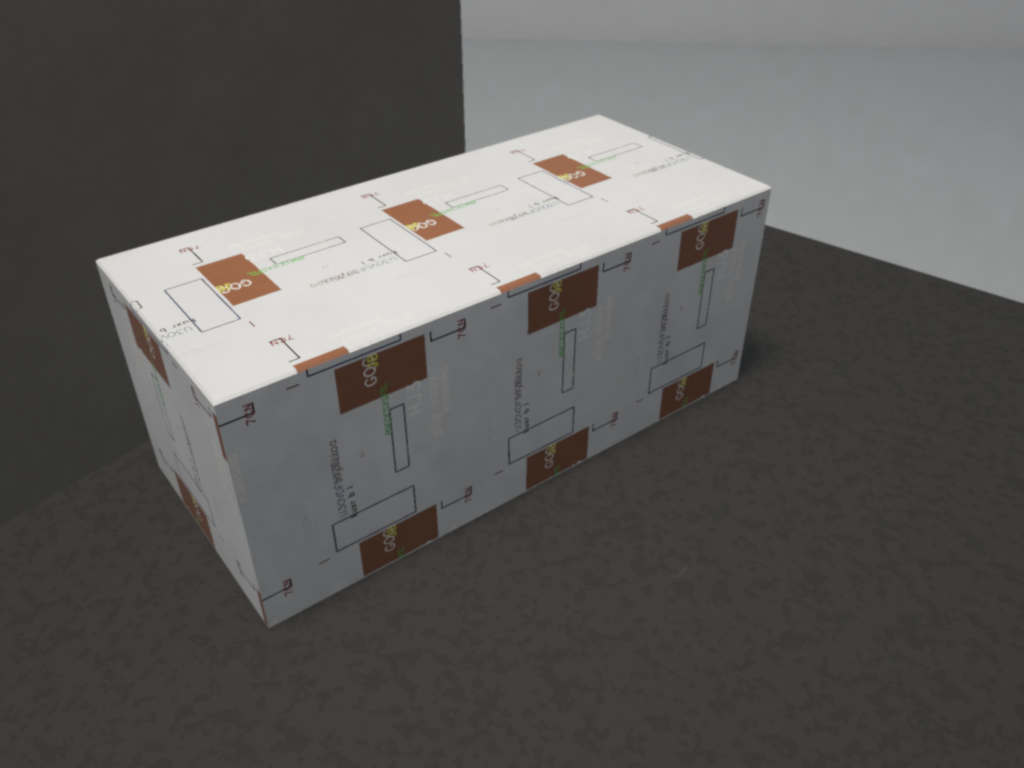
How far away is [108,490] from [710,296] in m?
0.25

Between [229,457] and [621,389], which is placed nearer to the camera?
[229,457]

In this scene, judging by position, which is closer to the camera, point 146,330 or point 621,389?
point 146,330

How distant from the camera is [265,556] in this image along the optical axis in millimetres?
284

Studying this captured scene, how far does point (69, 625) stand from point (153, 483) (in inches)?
2.75

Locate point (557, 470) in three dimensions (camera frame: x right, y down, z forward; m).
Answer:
(0.018, 0.034, 0.360)

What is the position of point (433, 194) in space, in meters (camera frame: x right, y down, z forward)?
(-0.030, -0.074, 0.352)

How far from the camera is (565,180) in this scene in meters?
0.36

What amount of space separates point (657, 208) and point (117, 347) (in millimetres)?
326

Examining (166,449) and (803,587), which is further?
(166,449)

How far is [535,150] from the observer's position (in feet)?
1.27

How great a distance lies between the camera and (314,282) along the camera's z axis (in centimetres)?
29.7

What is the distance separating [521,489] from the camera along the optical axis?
351 millimetres

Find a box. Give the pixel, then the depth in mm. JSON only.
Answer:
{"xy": [430, 343], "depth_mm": 284}

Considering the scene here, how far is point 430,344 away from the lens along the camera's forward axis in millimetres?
284

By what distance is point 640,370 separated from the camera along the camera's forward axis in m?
0.36

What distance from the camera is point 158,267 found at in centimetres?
30.6

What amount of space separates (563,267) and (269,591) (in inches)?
5.65
